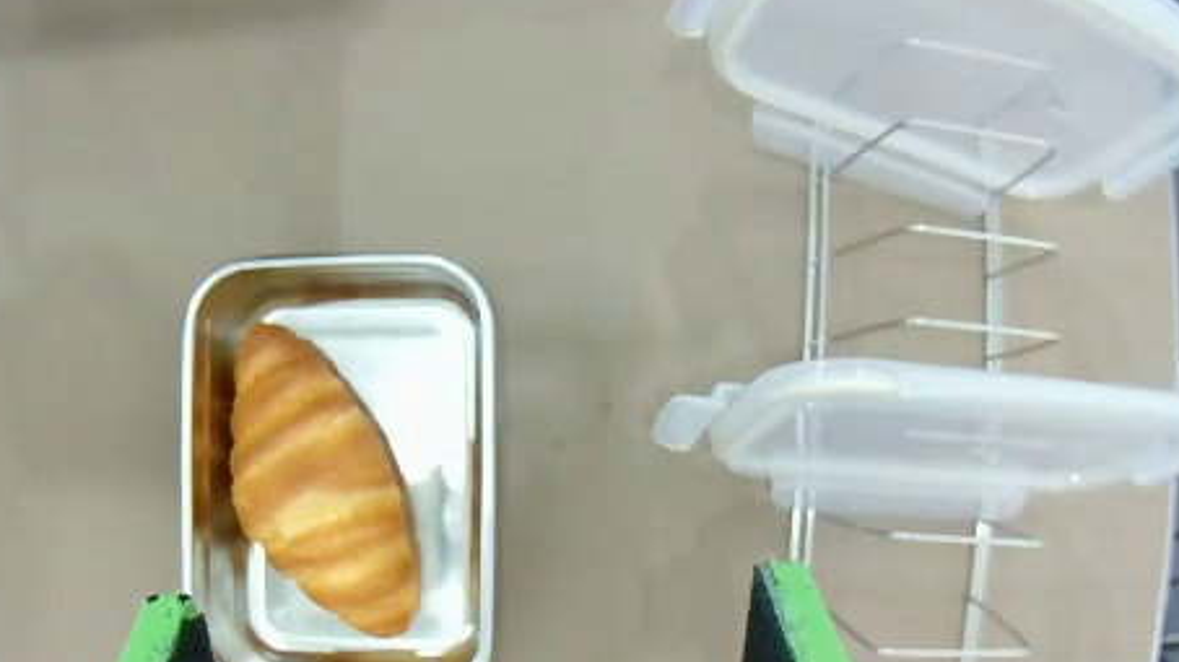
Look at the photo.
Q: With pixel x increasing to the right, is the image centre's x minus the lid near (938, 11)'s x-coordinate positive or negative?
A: negative
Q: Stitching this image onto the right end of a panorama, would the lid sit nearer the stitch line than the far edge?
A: no
